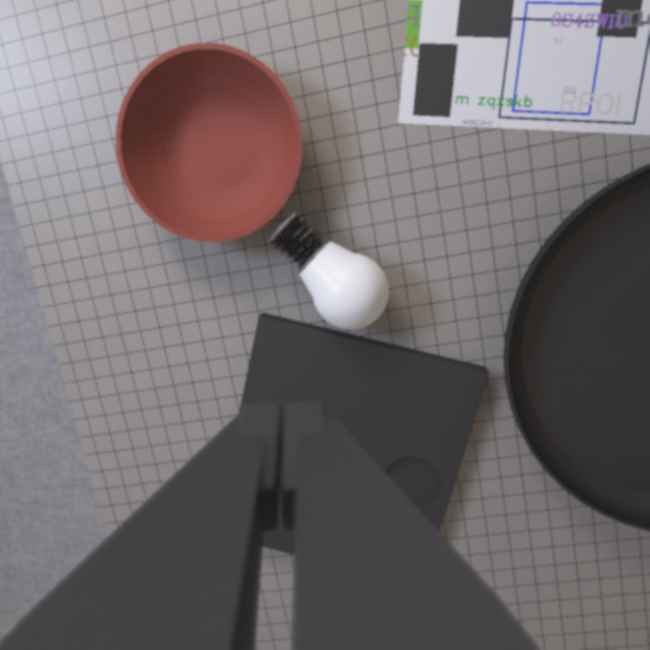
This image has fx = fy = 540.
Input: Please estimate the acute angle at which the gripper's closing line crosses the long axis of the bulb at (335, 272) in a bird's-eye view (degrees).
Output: 44
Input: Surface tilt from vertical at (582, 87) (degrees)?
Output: 90
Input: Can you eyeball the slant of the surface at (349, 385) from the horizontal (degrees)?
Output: 0
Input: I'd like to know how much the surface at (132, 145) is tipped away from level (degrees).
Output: 60
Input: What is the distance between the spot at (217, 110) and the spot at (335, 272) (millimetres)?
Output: 120
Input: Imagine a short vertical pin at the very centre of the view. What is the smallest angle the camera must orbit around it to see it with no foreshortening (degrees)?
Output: 76
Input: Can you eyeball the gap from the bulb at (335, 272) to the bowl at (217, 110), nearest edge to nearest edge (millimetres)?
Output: 6
